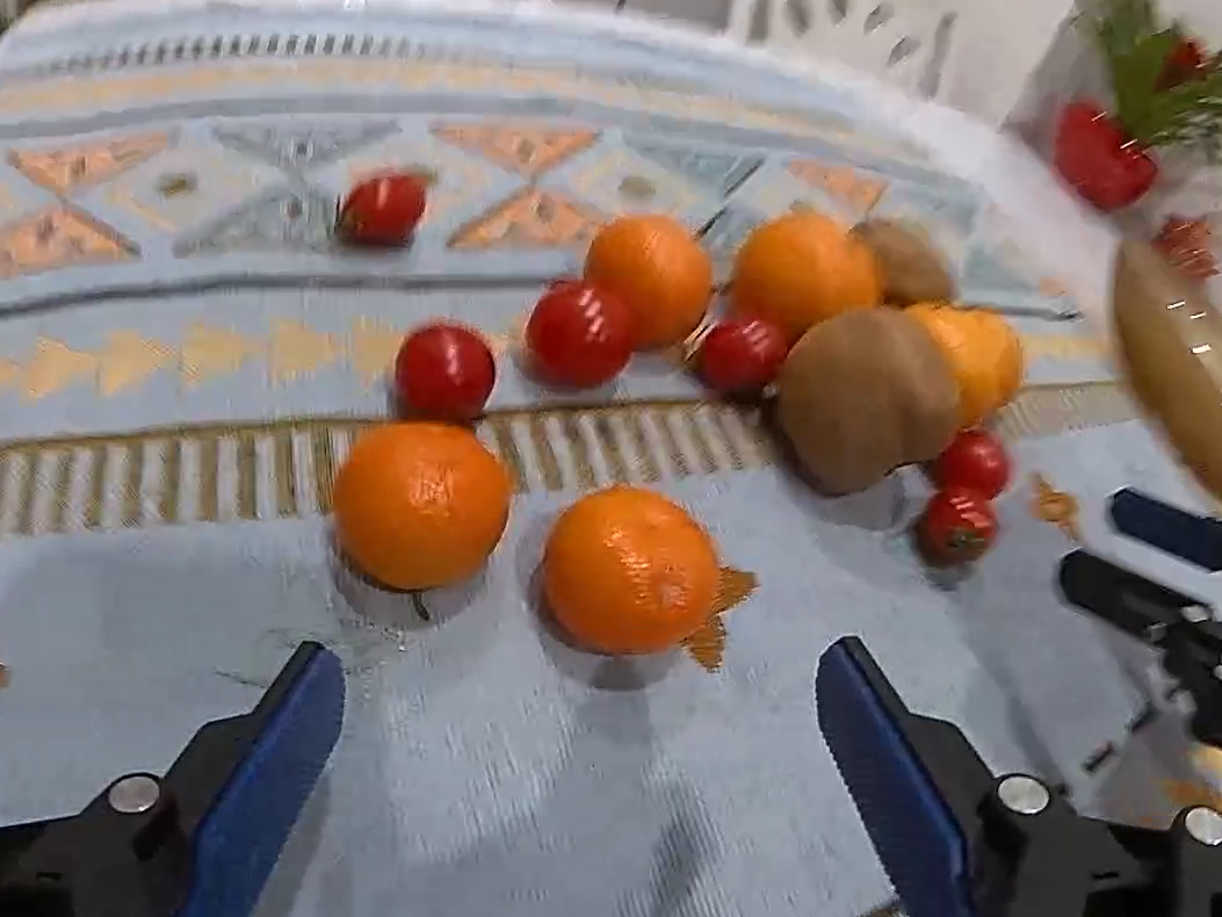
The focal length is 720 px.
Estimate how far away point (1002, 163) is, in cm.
64.8
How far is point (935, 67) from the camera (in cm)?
76.5
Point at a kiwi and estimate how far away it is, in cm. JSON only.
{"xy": [868, 398], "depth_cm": 20.6}
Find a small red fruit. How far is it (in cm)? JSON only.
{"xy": [443, 367], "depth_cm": 19.1}
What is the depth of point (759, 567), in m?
0.208
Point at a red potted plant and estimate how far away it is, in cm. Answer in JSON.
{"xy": [1133, 131], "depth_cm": 62.5}
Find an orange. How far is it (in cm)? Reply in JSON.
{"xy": [417, 498], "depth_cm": 14.9}
